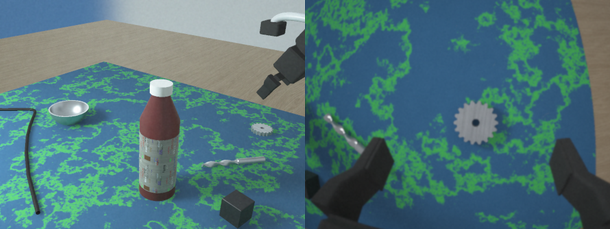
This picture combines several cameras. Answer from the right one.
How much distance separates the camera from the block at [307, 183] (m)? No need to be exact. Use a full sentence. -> Along the camera's viewing axis, the block at [307, 183] is 0.20m out.
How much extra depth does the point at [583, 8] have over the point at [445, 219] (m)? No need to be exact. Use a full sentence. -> The additional distance from the camera to the point at [583, 8], beyond the point at [445, 219], is 0.72m.
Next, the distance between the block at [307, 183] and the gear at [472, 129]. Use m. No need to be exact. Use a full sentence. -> The distance of the block at [307, 183] from the gear at [472, 129] is about 0.25m.
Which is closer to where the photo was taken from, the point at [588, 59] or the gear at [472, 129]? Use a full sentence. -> Of the point at [588, 59] and the gear at [472, 129], the shallower in depth is the gear at [472, 129].
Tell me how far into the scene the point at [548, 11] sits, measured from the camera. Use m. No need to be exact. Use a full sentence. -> As far as I can tell, the point at [548, 11] is 0.17m from the camera.
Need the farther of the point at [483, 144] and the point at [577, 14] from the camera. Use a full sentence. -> For the point at [483, 144] versus the point at [577, 14], the deeper object is the point at [577, 14].
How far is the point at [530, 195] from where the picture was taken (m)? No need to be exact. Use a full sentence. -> The distance between the lens and the point at [530, 195] is 0.19m.
